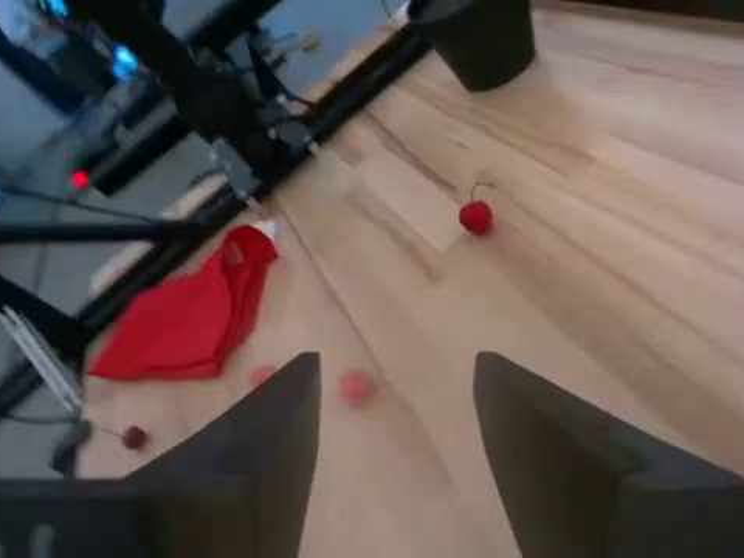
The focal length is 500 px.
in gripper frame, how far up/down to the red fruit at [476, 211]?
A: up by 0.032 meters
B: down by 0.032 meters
B: down by 0.032 meters
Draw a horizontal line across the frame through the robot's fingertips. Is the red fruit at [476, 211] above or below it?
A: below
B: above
B: above
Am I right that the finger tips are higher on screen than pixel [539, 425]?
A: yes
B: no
A: yes
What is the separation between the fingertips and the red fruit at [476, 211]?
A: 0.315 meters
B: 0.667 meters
A: 0.315 meters
